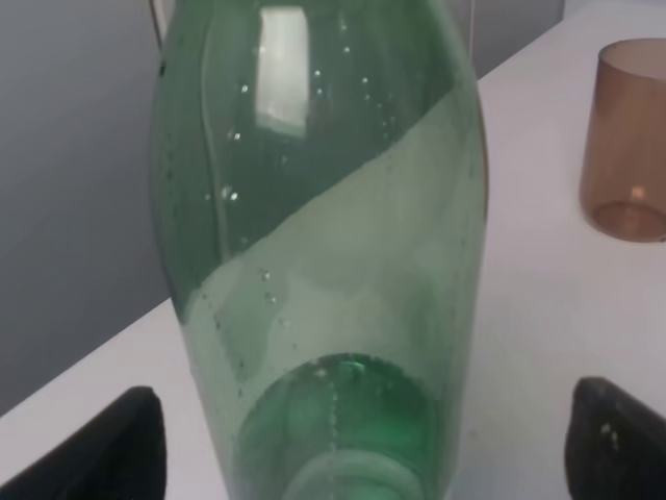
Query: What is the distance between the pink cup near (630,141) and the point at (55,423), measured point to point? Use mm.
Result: roughly 286 mm
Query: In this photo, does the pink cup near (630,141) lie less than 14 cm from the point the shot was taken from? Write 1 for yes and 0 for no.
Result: 0
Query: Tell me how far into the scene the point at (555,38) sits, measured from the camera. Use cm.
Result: roughly 66.5 cm
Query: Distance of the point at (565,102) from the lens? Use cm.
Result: roughly 51.6 cm
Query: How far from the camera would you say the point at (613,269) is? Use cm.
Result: roughly 32.7 cm
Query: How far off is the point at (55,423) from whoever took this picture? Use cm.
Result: roughly 26.4 cm
